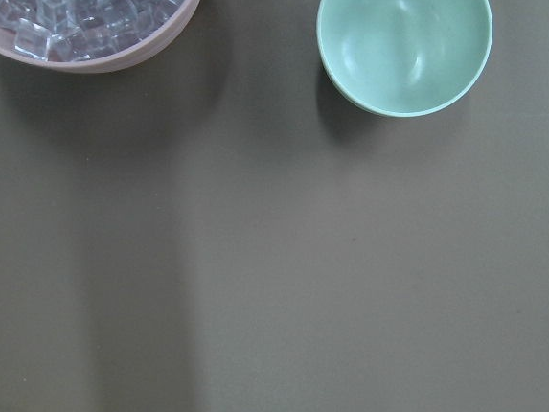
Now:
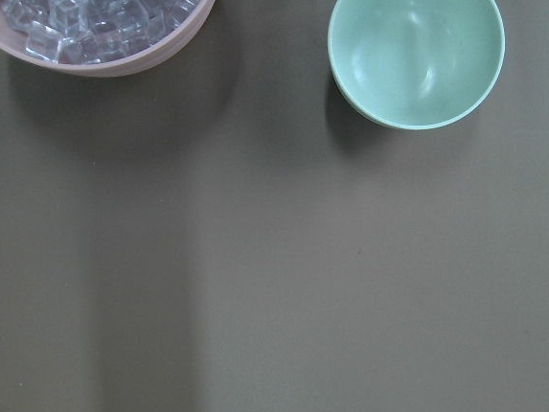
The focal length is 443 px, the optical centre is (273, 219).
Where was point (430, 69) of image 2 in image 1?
[419, 55]
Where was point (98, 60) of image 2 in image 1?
[88, 56]
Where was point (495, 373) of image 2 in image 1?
[490, 353]
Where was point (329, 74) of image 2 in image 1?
[319, 63]
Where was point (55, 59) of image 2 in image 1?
[44, 57]
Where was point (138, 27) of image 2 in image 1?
[127, 21]
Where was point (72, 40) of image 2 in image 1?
[61, 37]
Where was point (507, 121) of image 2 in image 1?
[496, 105]
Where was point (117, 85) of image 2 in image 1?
[107, 81]
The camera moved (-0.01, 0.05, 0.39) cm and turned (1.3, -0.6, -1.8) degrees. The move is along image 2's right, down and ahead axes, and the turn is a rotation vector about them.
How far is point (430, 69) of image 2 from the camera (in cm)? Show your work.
Same point in image 1: (419, 55)
Lens distortion: small
Corrected for the turn = (419, 55) rotated by (-1.3, 0.6, 1.8) degrees = (428, 70)
Parallax in x = 428 - 430 = -2 px, too small to triangulate
Depth ≈ 38.1 cm
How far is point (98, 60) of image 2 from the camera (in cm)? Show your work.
Same point in image 1: (88, 56)
Lens distortion: small
Corrected for the turn = (88, 56) rotated by (-1.3, 0.6, 1.8) degrees = (100, 62)
Parallax in x = 100 - 98 = 2 px, too small to triangulate
Depth ≈ 33.3 cm
